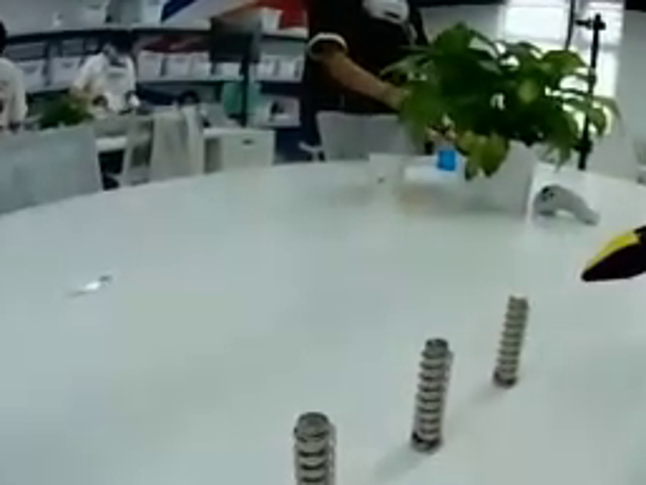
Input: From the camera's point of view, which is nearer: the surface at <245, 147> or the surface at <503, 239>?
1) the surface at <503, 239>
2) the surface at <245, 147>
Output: 1)
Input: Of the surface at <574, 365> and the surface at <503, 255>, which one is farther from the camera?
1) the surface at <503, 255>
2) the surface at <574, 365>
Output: 1)
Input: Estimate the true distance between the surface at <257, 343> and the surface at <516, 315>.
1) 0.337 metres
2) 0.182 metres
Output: 2)
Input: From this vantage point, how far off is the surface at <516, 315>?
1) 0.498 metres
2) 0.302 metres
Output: 2)
